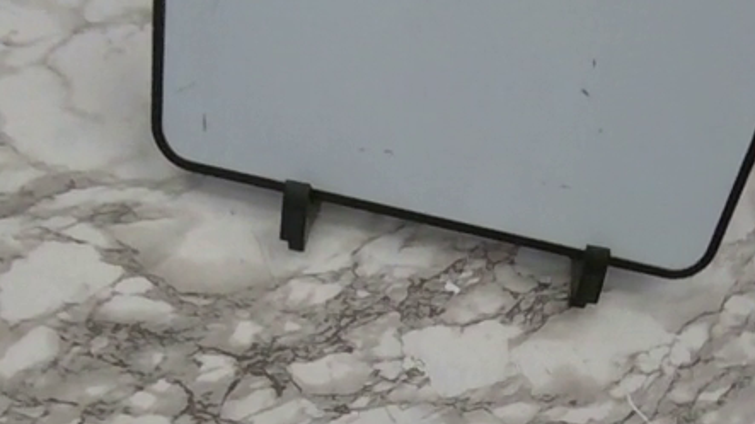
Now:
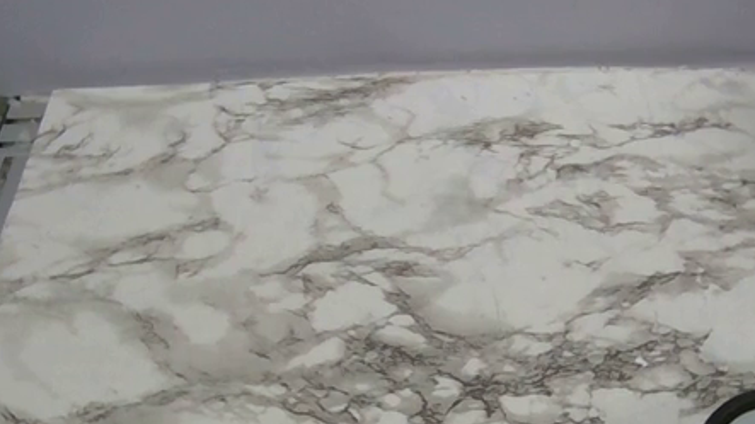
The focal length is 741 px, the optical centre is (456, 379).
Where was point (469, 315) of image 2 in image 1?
[225, 264]
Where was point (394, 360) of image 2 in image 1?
[135, 343]
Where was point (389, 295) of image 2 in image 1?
[107, 253]
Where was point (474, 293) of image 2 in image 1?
[226, 233]
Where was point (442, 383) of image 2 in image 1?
[208, 363]
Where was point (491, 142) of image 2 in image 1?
hidden
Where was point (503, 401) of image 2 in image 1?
[293, 370]
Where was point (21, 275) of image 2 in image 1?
out of view
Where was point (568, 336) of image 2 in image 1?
[358, 270]
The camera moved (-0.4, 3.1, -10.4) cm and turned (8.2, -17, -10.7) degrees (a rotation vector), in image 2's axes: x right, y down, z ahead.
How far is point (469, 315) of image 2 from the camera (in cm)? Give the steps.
Same point in image 1: (225, 264)
Lens distortion: small
Corrected for the turn = (225, 264) rotated by (-8.2, 17, 10.7) degrees = (467, 355)
Parallax in y = 355 − 315 = 40 px
Pixels from centre = 355 − 379 = -24 px
Depth = (focal length × move down − pixels from centre × move ahead) / parallax = (741 × 3.1 − (-24) × (-10.4)) / 40 = (2297.1 − 249.6) / 40 = 2047.5 / 40 = 51.2 cm
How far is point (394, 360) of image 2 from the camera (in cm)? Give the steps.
Same point in image 1: (135, 343)
Lens distortion: small
Corrected for the turn = (135, 343) rotated by (-8.2, 17, 10.7) degrees = (374, 413)
Parallax in y = 413 − 360 = 53 px
Pixels from centre = 413 − 379 = 34 px
Depth = (focal length × move down − pixels from centre × move ahead) / parallax = (741 × 3.1 − 34 × (-10.4)) / 53 = (2297.1 − (-353.6)) / 53 = 2650.7 / 53 = 50.0 cm
